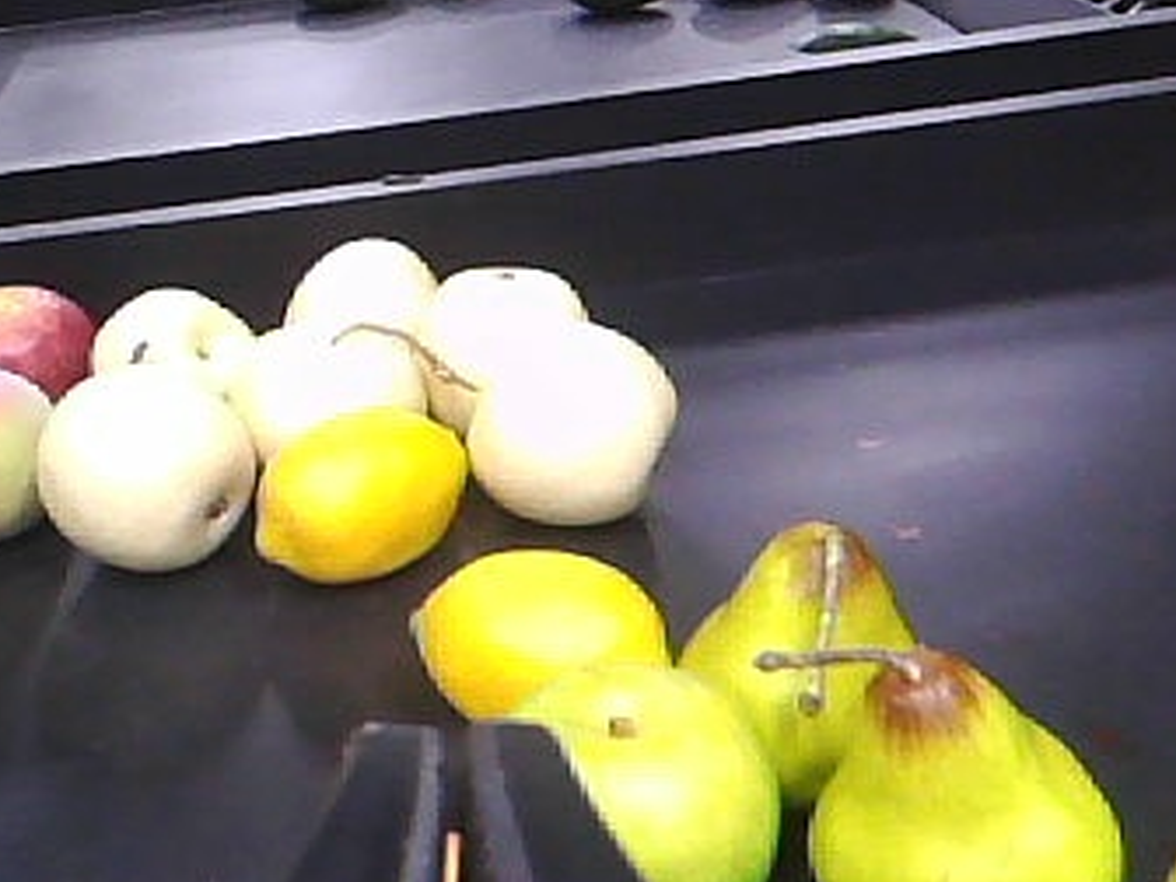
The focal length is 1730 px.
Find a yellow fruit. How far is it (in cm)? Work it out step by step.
Location: (358, 495)
Edge pixels: (257, 495), (460, 495)
Span in the image = 460 - 257 = 203 px
Actual span: about 8.0 cm
Depth = focal length * actual span / span in the image = 1730 * 8.0 / 203 = 68.2 cm
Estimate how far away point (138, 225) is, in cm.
89.8
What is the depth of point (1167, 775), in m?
0.524
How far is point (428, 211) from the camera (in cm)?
89.9
